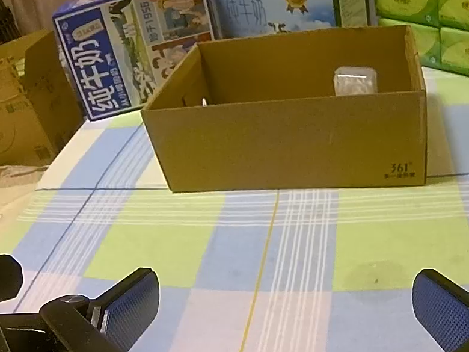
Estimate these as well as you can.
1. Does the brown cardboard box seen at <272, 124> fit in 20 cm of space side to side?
No.
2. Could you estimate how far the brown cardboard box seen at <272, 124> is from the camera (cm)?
Somewhere near 50.0 cm.
